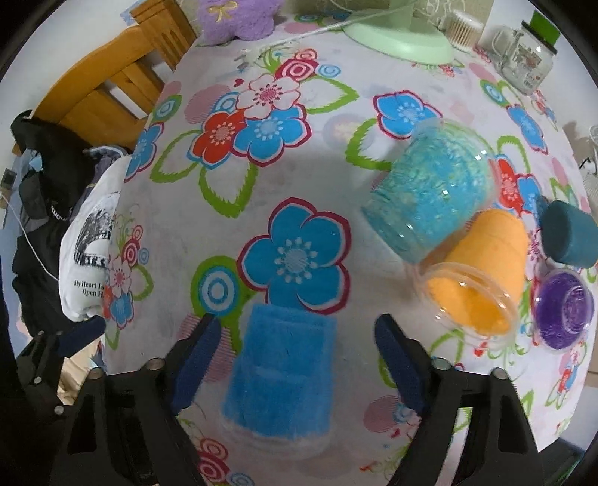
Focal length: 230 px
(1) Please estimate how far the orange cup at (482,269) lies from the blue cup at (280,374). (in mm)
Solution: 153 millimetres
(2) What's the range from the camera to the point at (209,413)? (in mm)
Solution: 160 millimetres
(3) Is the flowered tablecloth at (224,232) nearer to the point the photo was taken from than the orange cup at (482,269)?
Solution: nope
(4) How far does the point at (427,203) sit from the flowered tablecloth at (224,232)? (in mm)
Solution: 149 millimetres
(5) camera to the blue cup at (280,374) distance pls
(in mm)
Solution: 159 millimetres
